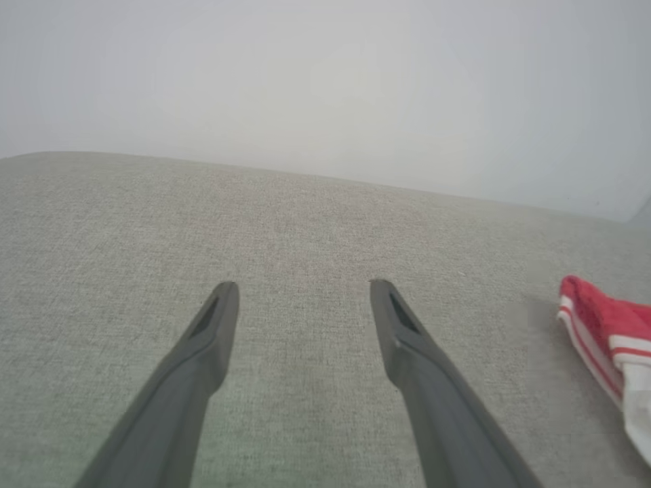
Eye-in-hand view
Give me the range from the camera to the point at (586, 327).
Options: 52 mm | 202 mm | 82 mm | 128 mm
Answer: 202 mm
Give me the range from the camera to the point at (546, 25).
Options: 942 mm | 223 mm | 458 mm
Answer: 458 mm
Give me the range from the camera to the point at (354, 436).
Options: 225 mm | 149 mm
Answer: 149 mm
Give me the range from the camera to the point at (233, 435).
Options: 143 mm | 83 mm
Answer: 143 mm
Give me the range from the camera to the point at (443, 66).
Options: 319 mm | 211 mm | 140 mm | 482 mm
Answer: 482 mm
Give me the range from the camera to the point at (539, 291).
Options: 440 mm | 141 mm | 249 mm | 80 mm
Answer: 249 mm
